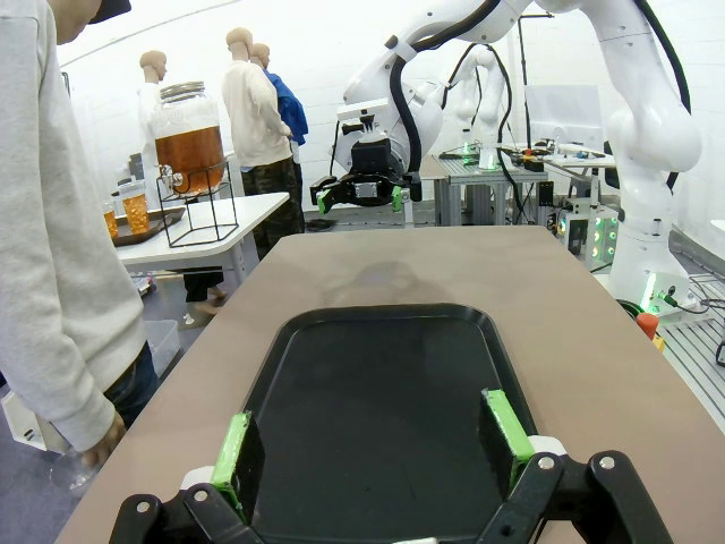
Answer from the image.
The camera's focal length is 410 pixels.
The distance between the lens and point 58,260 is 0.389 meters.
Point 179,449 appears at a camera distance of 0.338 meters.
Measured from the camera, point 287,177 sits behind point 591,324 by 1.830 meters.
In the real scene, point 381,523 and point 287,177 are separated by 2.271 meters, point to point.
